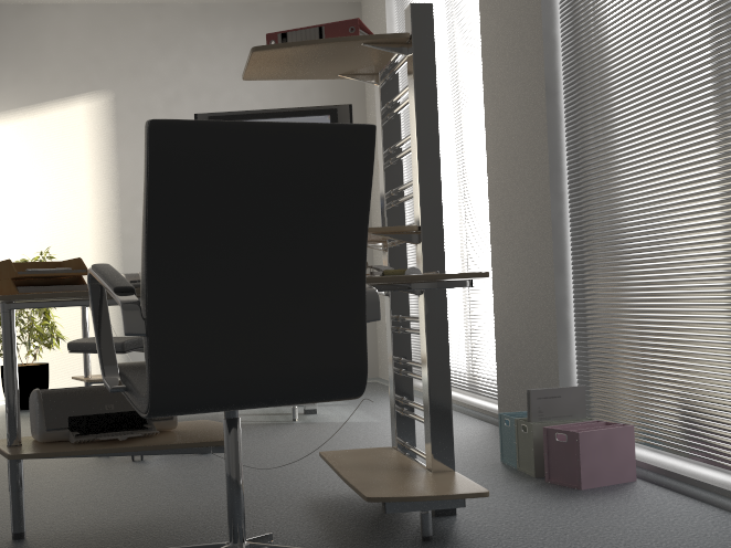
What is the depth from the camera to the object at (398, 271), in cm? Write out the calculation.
Edges: (381, 272), (421, 271)
True size across the view ~ 11.8 cm
Apparent size = sqrt((421 - 381)**2 + (272 - 271)**2) = 40 px
Focal length ~ 980 px
Distance from the camera = focal length * true size / apparent size = 980 * 11.8 / 40 = 289.1 cm
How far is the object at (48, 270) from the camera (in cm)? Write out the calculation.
Edges: (25, 271), (71, 269)
True size across the view ~ 14.5 cm
Apparent size = sqrt((71 - 25)**2 + (271 - 269)**2) = 46 px
Distance from the camera = focal length * true size / apparent size = 980 * 14.5 / 46 = 308.9 cm
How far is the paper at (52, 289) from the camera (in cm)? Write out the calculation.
Edges: (17, 289), (87, 288)
True size across the view ~ 22.4 cm
Apparent size = sqrt((87 - 17)**2 + (289 - 288)**2) = 70 px
Distance from the camera = focal length * true size / apparent size = 980 * 22.4 / 70 = 313.6 cm
